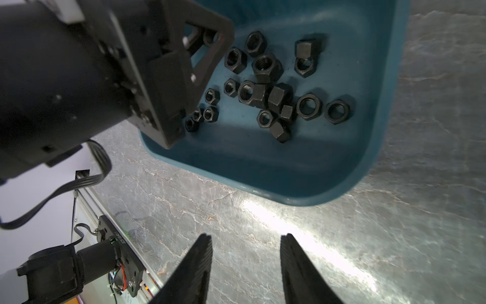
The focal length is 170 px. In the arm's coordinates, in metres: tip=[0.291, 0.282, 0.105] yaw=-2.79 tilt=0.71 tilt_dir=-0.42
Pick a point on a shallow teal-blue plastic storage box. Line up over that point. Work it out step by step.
Shallow teal-blue plastic storage box: pixel (304, 171)
Spot straight below the gripper: (291, 202)
Error right in the picture ~ 0.014 m
Error up in the picture ~ 0.031 m
Picture right, in the arm's axes = (cos(yaw), sin(yaw)) = (cos(-2.79), sin(-2.79)) = (-0.939, -0.344)
Picture up, in the arm's axes = (-sin(yaw), cos(yaw)) = (0.344, -0.939)
Move = error right * picture right + error up * picture up = 0.014 * (-0.939, -0.344) + 0.031 * (0.344, -0.939) = (-0.002, -0.034) m
Goal = tip + move = (0.291, 0.282) + (-0.002, -0.034) = (0.289, 0.248) m
Distance to move = sqrt((-0.002)**2 + (-0.034)**2) = 0.034 m
Already lined up (within 0.02 m)? 0.034 >= 0.02, so no
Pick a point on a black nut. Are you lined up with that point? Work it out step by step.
Black nut: pixel (255, 44)
Spot straight below the gripper: (291, 202)
Error right in the picture ~ -0.037 m
Error up in the picture ~ 0.156 m
Picture right, in the arm's axes = (cos(yaw), sin(yaw)) = (cos(-2.79), sin(-2.79)) = (-0.939, -0.344)
Picture up, in the arm's axes = (-sin(yaw), cos(yaw)) = (0.344, -0.939)
Move = error right * picture right + error up * picture up = -0.037 * (-0.939, -0.344) + 0.156 * (0.344, -0.939) = (0.088, -0.134) m
Goal = tip + move = (0.291, 0.282) + (0.088, -0.134) = (0.379, 0.148) m
Distance to move = sqrt(0.088**2 + (-0.134)**2) = 0.160 m
Lined up (within 0.02 m)? 0.160 >= 0.02, so no
